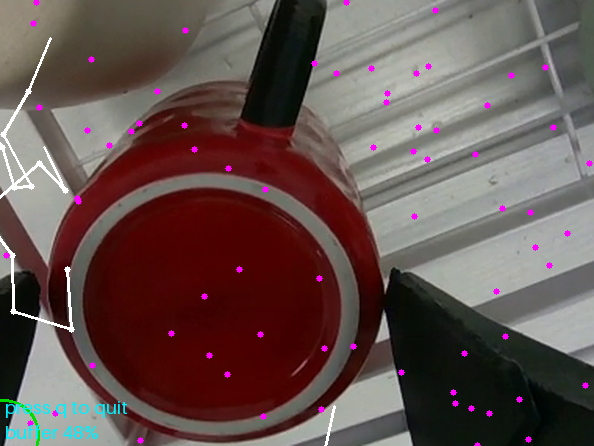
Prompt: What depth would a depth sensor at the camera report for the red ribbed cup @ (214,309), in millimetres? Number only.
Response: 140

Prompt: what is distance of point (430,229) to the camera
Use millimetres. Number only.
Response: 279

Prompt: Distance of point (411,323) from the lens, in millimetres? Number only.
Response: 127

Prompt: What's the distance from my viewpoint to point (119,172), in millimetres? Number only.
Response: 130

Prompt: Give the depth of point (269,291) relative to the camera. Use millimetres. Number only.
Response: 139

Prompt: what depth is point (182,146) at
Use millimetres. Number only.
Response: 129

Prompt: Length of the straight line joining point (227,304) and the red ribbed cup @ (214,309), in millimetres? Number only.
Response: 3

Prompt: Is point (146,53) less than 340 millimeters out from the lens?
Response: yep

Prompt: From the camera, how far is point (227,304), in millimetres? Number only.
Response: 140

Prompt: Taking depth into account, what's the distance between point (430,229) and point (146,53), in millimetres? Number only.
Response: 173

